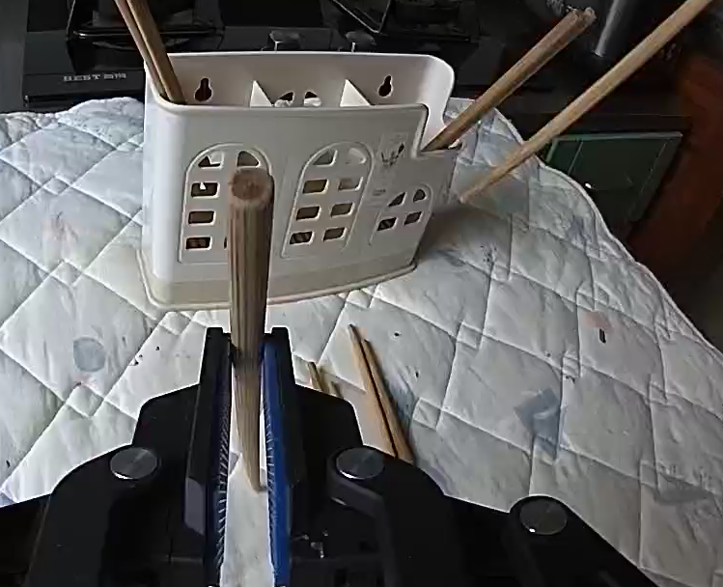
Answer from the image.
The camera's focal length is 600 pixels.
<question>Compared with the surface at [327, 156], is the surface at [200, 4] farther from the camera? Reply YES or NO.</question>
<answer>YES.</answer>
<question>Of the surface at [104, 548] and the surface at [521, 273], which lies nearer to the camera?</question>
<answer>surface at [104, 548]</answer>
<question>Can you tell me whether the surface at [321, 121] or the surface at [212, 266] is closer to the camera?</question>
<answer>surface at [321, 121]</answer>
<question>Is distance camera to the surface at [193, 195] smaller than 0.2 metres? Reply YES or NO.</question>
<answer>NO.</answer>
<question>Distance of the surface at [327, 156] relative to the surface at [104, 548] (m)? Number only.</question>
<answer>0.275</answer>
<question>need distance the surface at [193, 195] to the surface at [521, 273]
Use m. Number only.</question>
<answer>0.281</answer>
